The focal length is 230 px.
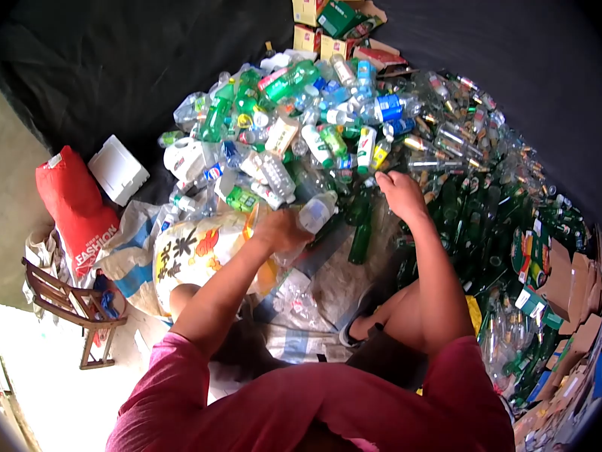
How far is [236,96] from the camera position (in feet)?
2.987

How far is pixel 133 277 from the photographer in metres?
0.743

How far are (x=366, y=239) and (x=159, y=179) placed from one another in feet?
3.490

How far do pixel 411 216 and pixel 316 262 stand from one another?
0.599m

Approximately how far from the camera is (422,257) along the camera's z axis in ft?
1.241

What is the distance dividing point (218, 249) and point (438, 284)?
1.868ft

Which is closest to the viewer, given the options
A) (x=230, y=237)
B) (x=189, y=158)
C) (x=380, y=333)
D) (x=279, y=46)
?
(x=380, y=333)

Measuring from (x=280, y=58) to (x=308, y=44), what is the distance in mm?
238

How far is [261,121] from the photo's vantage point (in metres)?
0.911

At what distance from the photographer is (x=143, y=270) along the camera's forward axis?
2.832ft

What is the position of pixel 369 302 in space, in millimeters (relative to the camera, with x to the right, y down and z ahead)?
(251, 283, 791)

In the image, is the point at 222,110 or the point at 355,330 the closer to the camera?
the point at 355,330

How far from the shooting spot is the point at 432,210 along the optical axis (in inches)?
37.32

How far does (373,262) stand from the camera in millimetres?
937

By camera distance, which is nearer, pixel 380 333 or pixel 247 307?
pixel 380 333

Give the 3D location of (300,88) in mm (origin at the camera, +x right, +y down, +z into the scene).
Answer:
(-2, -571, 844)

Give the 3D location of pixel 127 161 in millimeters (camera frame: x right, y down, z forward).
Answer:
(-825, -300, 843)

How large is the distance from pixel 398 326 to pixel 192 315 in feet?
1.336

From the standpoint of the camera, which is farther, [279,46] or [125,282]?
[279,46]

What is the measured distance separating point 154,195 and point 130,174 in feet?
0.680

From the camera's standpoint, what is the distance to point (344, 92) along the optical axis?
0.844 meters

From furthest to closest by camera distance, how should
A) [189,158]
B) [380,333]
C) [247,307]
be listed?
1. [189,158]
2. [247,307]
3. [380,333]

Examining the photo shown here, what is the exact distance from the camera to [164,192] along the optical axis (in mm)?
1052
